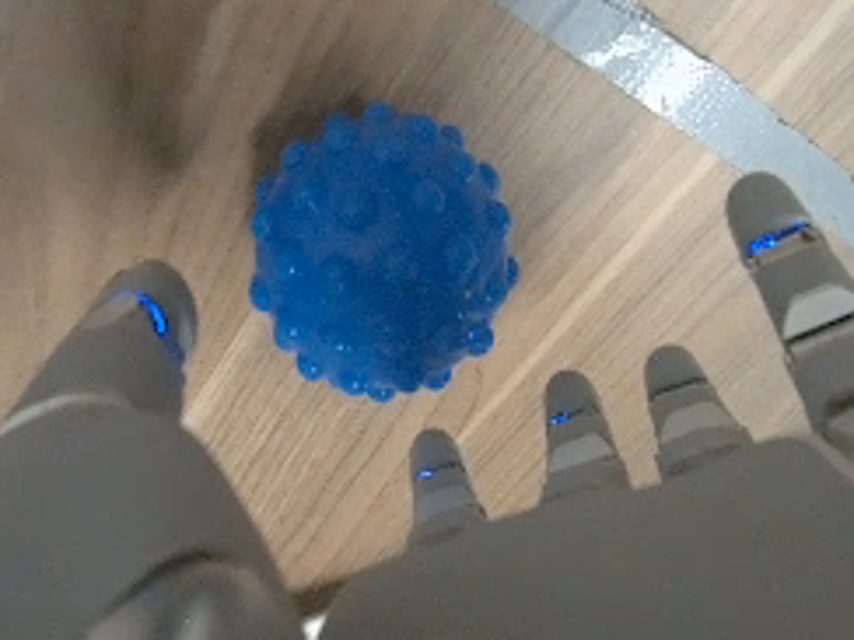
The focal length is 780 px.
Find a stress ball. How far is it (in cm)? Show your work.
Location: (386, 253)
Endpoints: (257, 205), (502, 300)
Span in the image = √((502 - 257)² + (300 - 205)²) = 263 px
True span ≈ 5.6 cm
Distance = focal length × true span / span in the image = 780 × 5.6 / 263 = 16.6 cm
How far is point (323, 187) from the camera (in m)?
0.16
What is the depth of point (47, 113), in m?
0.17
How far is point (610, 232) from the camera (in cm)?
24.8
